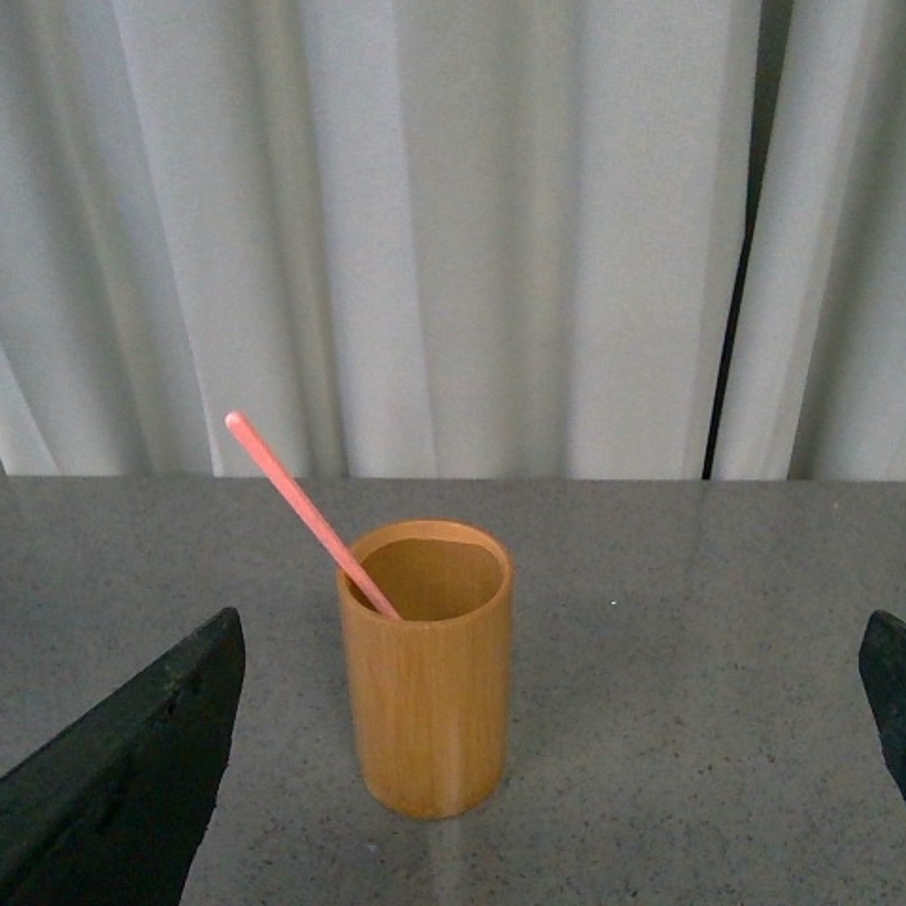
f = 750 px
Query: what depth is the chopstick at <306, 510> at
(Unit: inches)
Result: approximately 12.7 inches
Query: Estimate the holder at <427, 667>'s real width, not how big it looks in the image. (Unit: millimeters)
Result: approximately 75 millimeters
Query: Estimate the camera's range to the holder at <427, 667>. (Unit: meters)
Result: approximately 0.321 meters
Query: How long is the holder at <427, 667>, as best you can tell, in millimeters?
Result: approximately 148 millimeters
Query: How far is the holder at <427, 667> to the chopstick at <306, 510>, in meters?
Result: approximately 0.085 meters
